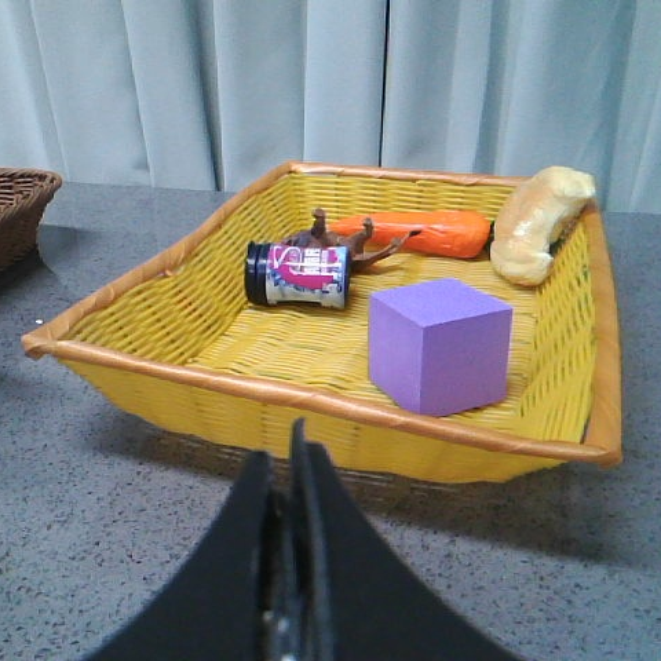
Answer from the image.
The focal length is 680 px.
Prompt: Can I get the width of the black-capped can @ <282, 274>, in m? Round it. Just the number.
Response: 0.04

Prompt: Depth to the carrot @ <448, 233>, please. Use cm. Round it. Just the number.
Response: 59

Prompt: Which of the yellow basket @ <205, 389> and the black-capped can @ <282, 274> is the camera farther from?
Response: black-capped can

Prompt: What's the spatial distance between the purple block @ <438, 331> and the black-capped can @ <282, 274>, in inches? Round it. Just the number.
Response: 7

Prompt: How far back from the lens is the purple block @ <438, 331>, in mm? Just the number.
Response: 369

